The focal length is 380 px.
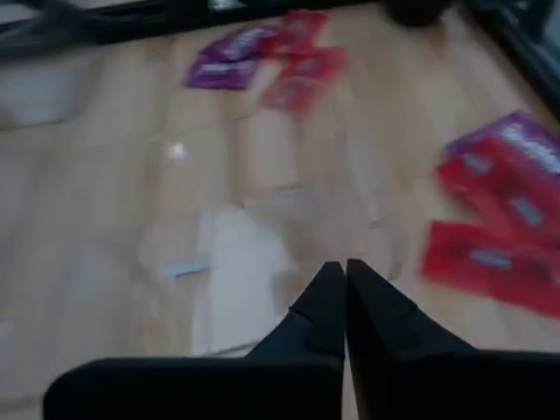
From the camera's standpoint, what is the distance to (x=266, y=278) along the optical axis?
29.4 centimetres

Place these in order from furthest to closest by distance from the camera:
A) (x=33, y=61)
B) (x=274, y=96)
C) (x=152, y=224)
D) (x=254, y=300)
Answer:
(x=33, y=61) → (x=274, y=96) → (x=152, y=224) → (x=254, y=300)

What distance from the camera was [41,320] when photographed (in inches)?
11.79

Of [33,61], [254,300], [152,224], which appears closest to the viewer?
[254,300]

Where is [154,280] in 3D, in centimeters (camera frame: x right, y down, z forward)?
(-10.0, 5.6, 30.7)

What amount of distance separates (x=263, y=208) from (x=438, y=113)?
20.4 cm

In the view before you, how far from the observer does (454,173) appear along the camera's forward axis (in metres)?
0.319

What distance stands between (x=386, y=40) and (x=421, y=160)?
0.680ft

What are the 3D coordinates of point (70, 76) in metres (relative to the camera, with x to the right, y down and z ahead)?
(-0.276, -0.176, 0.512)

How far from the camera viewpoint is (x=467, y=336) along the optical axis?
0.248m

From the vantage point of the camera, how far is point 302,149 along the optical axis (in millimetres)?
373

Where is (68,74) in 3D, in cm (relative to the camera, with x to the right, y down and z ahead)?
(-28.2, -18.1, 51.7)

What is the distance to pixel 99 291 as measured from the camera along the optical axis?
1.011ft

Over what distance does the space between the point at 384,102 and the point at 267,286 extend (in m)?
0.236

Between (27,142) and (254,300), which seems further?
(27,142)

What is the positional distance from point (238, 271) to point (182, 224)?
72mm

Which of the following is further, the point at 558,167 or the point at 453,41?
the point at 453,41

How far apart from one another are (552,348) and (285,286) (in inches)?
7.16

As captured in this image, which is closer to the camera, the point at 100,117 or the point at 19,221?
the point at 19,221

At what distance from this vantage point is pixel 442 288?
0.883ft

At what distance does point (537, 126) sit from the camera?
0.332 meters

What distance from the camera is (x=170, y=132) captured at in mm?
415

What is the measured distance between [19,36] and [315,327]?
2.255 ft
